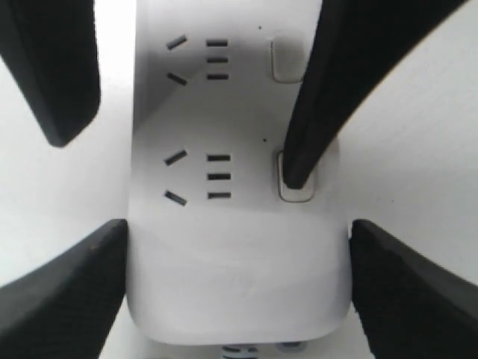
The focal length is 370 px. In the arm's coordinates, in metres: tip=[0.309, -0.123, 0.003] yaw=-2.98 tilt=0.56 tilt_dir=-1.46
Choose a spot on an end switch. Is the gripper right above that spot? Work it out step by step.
End switch: at (297, 192)
Going straight down, the gripper lands at: (242, 261)
Gap right in the picture ≈ 0.017 m
Gap up in the picture ≈ 0.022 m
Picture right, in the arm's axes = (cos(yaw), sin(yaw)) = (cos(-2.98), sin(-2.98)) = (-0.987, -0.161)
Picture up, in the arm's axes = (-sin(yaw), cos(yaw)) = (0.161, -0.987)
Move = gap right × picture right + gap up × picture up = 0.017 × (-0.987, -0.161) + 0.022 × (0.161, -0.987) = (-0.013, -0.024) m
Goal = tip + move = (0.309, -0.123) + (-0.013, -0.024) = (0.296, -0.147) m
Length of the move = √((-0.013)² + (-0.024)²) = 0.027 m
Lined up (within 0.02 m)? 0.027 ≥ 0.02, so no
